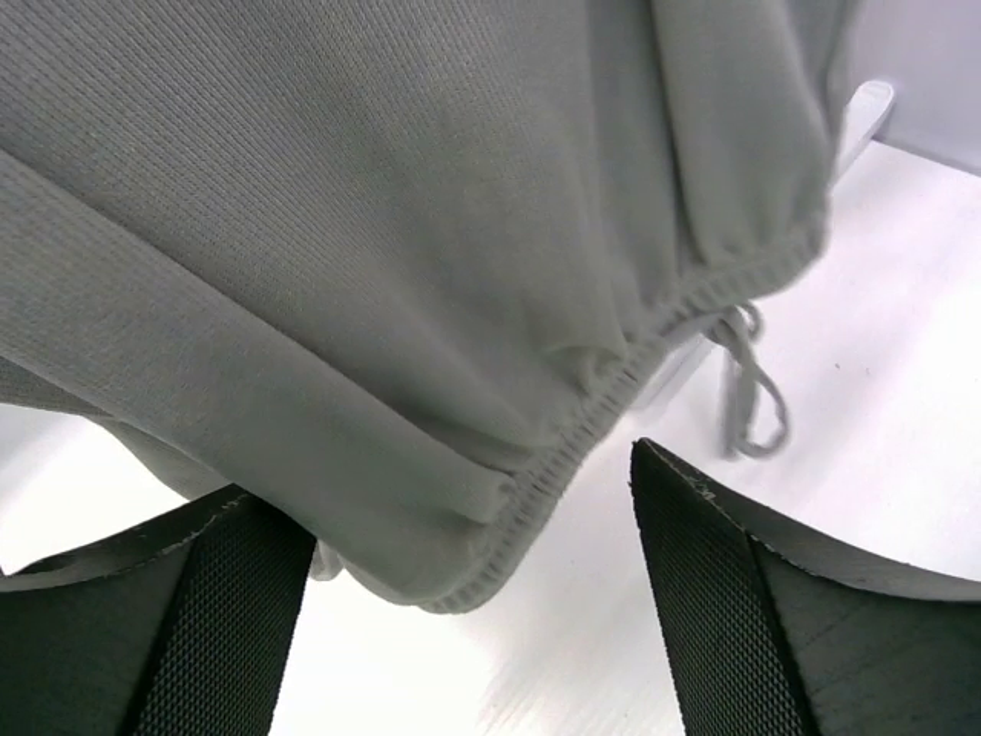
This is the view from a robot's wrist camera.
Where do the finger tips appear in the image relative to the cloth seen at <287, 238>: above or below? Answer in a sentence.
In the image, the finger tips are below the cloth seen at <287, 238>.
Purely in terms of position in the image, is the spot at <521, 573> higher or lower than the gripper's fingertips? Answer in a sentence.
The spot at <521, 573> is lower in the image.
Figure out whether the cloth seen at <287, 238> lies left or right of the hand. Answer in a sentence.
The cloth seen at <287, 238> is positioned to the gripper's left.
